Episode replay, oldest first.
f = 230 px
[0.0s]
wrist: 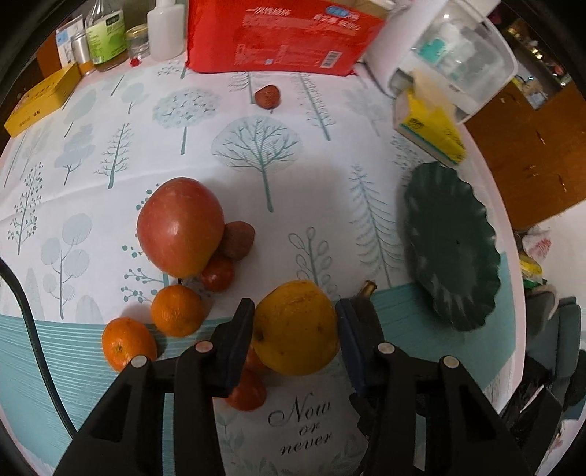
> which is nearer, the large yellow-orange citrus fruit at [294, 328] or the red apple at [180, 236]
The large yellow-orange citrus fruit
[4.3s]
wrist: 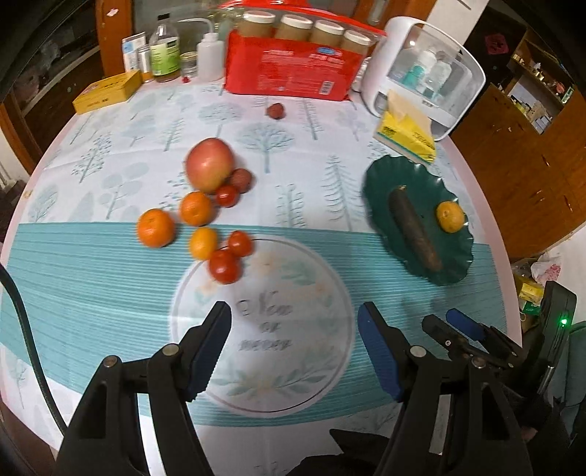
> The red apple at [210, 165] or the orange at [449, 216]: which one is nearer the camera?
The red apple
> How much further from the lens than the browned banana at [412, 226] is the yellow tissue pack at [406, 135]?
Approx. 84mm
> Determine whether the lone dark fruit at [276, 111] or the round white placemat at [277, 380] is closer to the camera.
The round white placemat
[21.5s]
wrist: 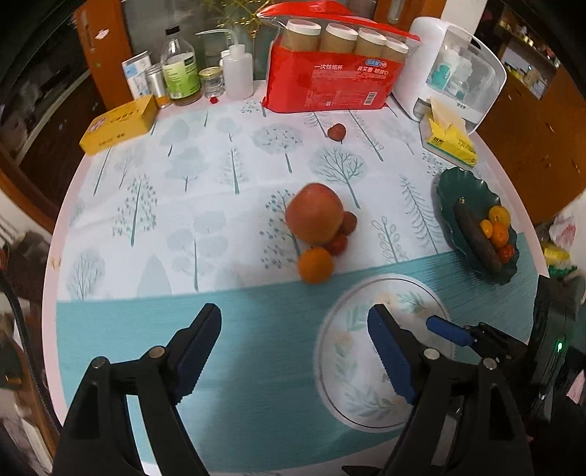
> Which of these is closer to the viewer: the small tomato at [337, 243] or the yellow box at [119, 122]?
The small tomato
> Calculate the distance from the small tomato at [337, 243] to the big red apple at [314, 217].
Approx. 47mm
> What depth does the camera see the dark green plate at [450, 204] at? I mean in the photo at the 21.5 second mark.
Approx. 320mm
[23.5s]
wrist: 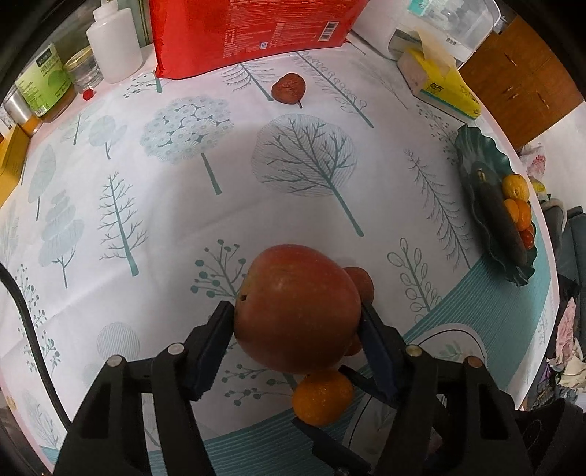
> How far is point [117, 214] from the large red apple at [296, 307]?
Approx. 158mm
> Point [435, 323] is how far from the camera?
Approx. 165mm
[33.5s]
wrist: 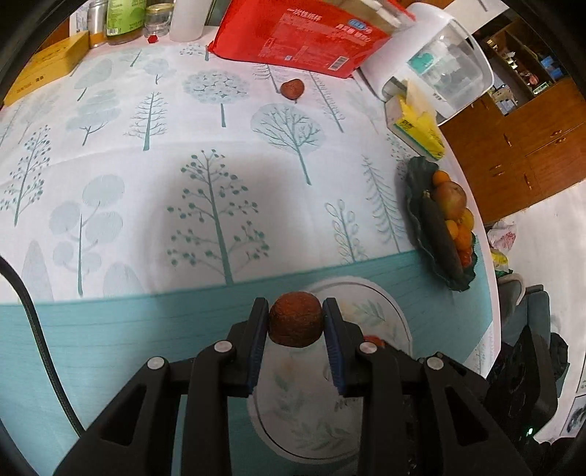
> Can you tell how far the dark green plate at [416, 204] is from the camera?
Approx. 292mm
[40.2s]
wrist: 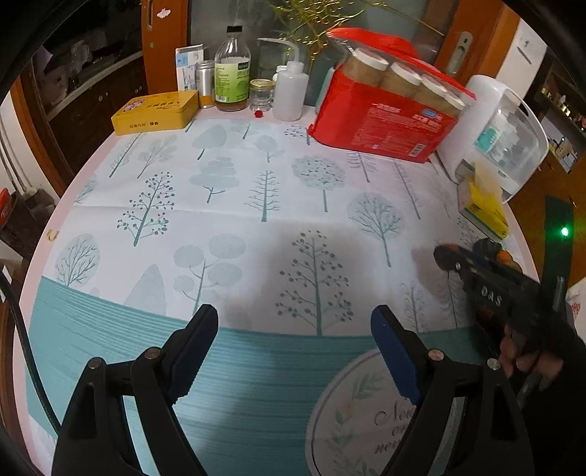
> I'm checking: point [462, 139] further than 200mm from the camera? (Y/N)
Y
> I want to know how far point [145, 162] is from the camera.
Approx. 302mm
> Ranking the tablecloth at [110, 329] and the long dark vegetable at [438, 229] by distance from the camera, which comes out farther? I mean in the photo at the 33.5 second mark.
The long dark vegetable
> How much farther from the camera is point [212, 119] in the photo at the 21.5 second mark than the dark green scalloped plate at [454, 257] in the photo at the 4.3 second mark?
58mm
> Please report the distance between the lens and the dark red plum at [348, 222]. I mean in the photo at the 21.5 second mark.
Approx. 263mm
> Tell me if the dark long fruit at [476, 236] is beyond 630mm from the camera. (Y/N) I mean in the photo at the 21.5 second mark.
N
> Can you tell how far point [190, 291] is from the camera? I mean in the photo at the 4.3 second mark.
Approx. 223mm
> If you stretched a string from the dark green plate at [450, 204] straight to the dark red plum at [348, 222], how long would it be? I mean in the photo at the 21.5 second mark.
Approx. 225mm
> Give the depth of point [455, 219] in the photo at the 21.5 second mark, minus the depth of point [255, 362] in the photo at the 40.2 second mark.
118mm
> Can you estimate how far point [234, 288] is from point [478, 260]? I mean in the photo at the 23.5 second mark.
Approx. 257mm
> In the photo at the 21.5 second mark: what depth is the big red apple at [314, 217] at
Approx. 231mm
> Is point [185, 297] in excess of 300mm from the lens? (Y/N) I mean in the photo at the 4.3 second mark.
N
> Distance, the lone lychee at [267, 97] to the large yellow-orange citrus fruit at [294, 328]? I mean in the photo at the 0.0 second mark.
Approx. 248mm
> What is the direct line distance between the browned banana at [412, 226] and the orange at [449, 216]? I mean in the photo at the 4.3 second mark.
Approx. 100mm
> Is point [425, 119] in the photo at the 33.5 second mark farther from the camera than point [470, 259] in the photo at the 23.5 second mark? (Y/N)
Y
